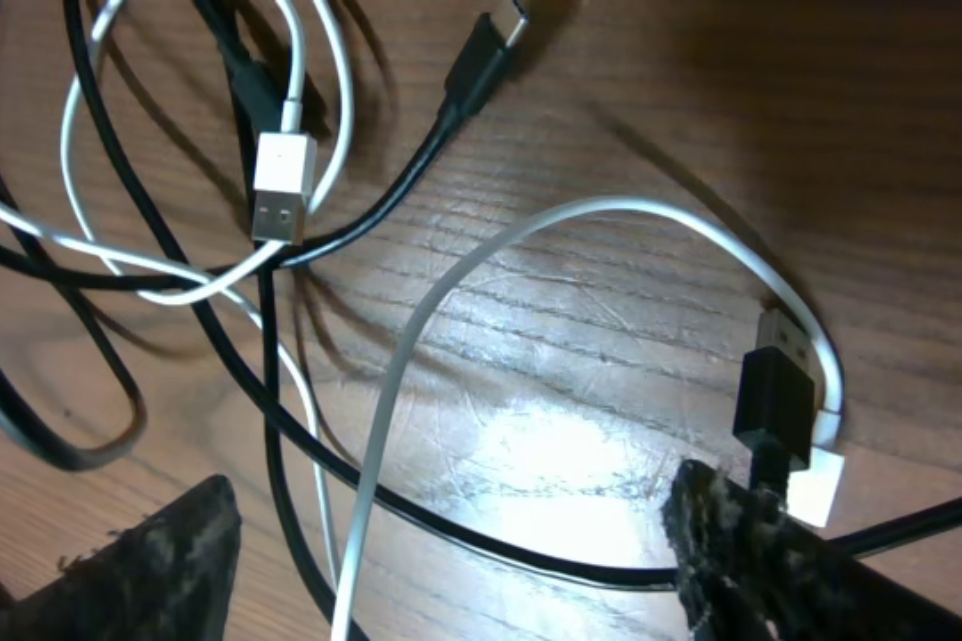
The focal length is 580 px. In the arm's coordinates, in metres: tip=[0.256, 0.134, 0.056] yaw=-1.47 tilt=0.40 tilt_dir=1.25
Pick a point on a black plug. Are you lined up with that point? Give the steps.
Black plug: pixel (775, 401)
Going straight down, the gripper lands at: (533, 384)
Error right in the picture ≈ 0.052 m
Error up in the picture ≈ 0.017 m, after correcting for the viewing angle (in raw pixels, the point is below the landing spot)
Picture right, in the arm's axes = (cos(yaw), sin(yaw)) = (cos(-1.47), sin(-1.47)) = (0.101, -0.995)
Picture up, in the arm's axes = (-sin(yaw), cos(yaw)) = (0.995, 0.101)
Move = error right · picture right + error up · picture up = 0.052 · (0.101, -0.995) + 0.017 · (0.995, 0.101) = (0.022, -0.050) m
Goal = tip + move = (0.256, 0.134) + (0.022, -0.050) = (0.278, 0.084) m
Distance to move = √(0.022² + (-0.050)²) = 0.055 m
Lined up (within 0.02 m)? 0.055 ≥ 0.02, so no
